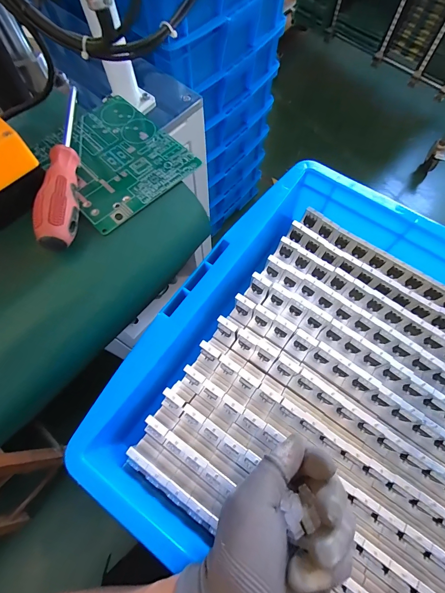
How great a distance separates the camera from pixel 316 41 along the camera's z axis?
1.816 metres

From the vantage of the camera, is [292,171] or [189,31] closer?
[292,171]

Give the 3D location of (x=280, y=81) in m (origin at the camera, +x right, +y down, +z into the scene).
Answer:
(0.347, -1.295, 1.832)

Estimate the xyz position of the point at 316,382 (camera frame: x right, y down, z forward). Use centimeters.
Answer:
(9.9, 9.1, 32.0)

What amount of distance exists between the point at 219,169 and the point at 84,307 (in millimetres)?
853

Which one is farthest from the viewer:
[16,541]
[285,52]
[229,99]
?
[285,52]

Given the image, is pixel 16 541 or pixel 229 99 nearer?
pixel 229 99

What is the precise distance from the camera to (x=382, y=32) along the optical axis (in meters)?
1.352

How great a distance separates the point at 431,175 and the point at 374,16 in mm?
767

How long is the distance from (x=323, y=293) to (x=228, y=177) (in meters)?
0.836

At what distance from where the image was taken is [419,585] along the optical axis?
0.860 feet

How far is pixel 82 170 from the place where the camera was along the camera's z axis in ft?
1.013

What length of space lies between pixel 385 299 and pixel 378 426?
142 mm

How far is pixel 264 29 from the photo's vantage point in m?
0.757

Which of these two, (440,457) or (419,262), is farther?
(419,262)

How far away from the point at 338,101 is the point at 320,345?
195.9 centimetres

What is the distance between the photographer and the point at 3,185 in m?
0.253

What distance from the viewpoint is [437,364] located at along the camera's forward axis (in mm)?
332

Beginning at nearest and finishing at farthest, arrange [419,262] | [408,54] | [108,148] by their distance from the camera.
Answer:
[108,148] < [419,262] < [408,54]

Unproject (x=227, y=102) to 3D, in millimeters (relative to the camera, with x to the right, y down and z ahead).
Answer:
(14, -524, 820)

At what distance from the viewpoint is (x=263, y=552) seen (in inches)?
7.70

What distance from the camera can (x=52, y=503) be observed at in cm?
102.9

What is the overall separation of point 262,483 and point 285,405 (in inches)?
4.23
